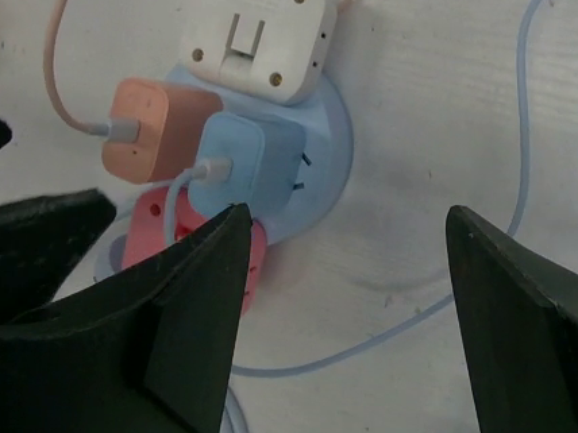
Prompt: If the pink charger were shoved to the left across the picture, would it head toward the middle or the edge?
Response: The edge.

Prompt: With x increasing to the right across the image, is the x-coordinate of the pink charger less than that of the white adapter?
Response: Yes.

